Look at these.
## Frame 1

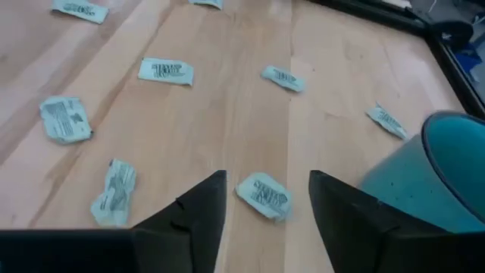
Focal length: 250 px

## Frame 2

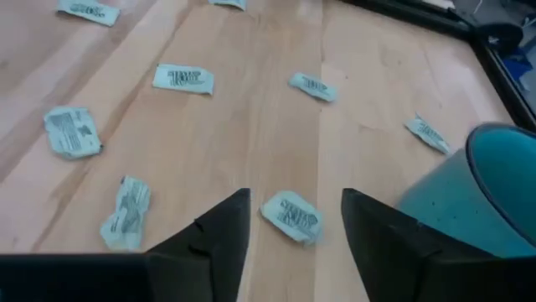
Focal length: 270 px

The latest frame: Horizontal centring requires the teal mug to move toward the left.
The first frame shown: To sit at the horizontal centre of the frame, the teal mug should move left.
